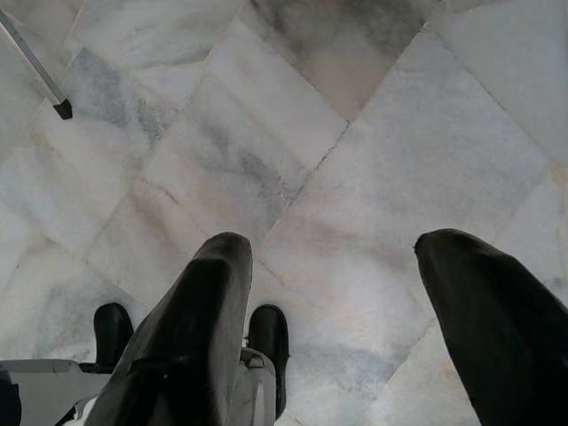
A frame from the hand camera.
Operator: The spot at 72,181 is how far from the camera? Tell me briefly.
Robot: About 71.6 centimeters from the camera.
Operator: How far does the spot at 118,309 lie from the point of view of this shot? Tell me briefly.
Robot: 67.2 centimeters from the camera.
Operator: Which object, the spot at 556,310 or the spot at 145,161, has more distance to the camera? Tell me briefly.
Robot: The spot at 145,161 is farther.
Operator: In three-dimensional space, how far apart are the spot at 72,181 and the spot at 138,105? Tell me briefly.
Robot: About 20.4 centimeters.
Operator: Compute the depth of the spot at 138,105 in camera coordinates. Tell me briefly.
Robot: 71.4 centimeters, roughly.
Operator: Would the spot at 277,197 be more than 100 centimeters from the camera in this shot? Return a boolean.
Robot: false
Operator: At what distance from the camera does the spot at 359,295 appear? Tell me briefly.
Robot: 64.2 centimeters.
